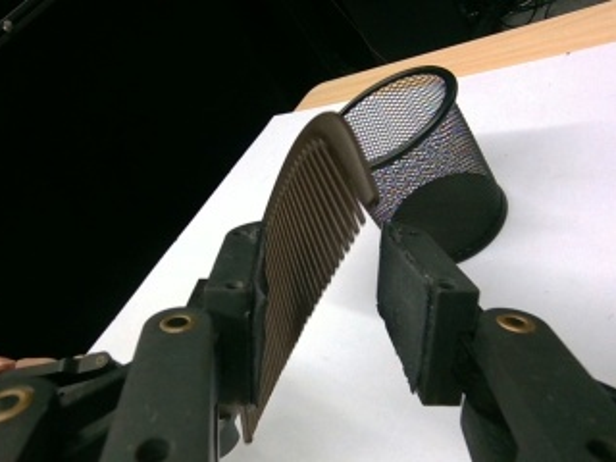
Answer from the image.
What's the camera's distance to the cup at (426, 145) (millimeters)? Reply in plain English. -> The depth at the cup at (426, 145) is 219mm.
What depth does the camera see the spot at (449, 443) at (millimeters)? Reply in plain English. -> From where the picture was taken, the spot at (449, 443) is about 208mm away.
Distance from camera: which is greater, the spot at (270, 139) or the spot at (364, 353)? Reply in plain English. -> Ranking the spot at (270, 139) and the spot at (364, 353) by depth, the farther comes out as the spot at (270, 139).
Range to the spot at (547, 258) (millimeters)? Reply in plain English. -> Relative to the camera, the spot at (547, 258) sits at a depth of 239mm.
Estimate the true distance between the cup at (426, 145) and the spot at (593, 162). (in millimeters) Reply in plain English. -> The Euclidean distance from the cup at (426, 145) to the spot at (593, 162) measures 120mm.
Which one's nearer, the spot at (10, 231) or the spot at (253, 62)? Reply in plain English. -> Of the spot at (10, 231) and the spot at (253, 62), the shallower in depth is the spot at (10, 231).
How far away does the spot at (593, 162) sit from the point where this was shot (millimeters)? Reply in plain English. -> The spot at (593, 162) is at a depth of 261mm.
